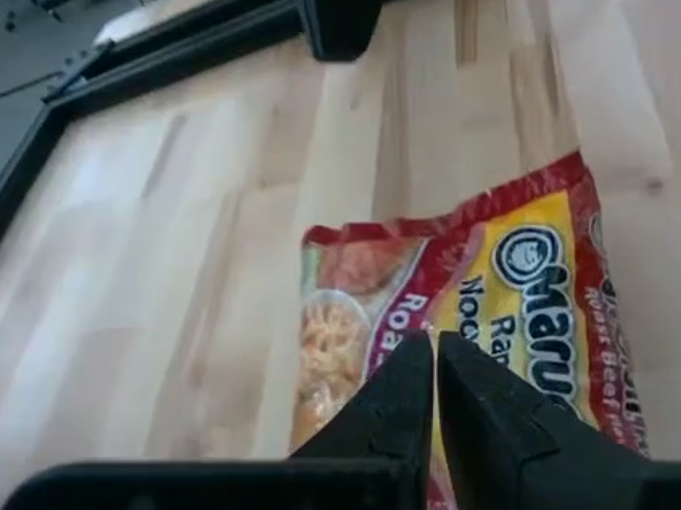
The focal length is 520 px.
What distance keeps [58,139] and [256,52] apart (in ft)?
0.672

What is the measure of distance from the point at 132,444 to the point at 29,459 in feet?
0.217

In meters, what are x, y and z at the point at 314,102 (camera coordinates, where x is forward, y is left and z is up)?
(0.334, 0.016, 0.097)

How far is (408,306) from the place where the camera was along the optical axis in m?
0.165

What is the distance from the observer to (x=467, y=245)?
16.7 centimetres

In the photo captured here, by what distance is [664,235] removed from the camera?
0.180m

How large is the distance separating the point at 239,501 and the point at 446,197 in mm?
214

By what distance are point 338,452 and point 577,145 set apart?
0.669 ft

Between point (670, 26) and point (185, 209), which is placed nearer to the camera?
point (670, 26)

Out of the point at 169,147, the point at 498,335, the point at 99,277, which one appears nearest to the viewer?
the point at 498,335

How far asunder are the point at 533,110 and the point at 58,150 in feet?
1.326

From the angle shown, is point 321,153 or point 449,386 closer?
point 449,386

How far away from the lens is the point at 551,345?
138 millimetres

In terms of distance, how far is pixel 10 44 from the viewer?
14.409 ft

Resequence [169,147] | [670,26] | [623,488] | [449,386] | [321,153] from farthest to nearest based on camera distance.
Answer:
[169,147], [321,153], [670,26], [449,386], [623,488]

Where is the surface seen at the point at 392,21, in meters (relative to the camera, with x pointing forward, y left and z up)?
(0.347, -0.035, 0.155)

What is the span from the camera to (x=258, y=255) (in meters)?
0.275

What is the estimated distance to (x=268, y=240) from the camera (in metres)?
0.278

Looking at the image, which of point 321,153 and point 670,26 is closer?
point 670,26

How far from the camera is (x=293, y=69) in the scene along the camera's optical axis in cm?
37.0

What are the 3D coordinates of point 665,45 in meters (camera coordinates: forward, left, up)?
(0.229, -0.151, 0.097)

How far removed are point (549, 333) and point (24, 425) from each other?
0.272 metres

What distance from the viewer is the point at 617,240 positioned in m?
0.187
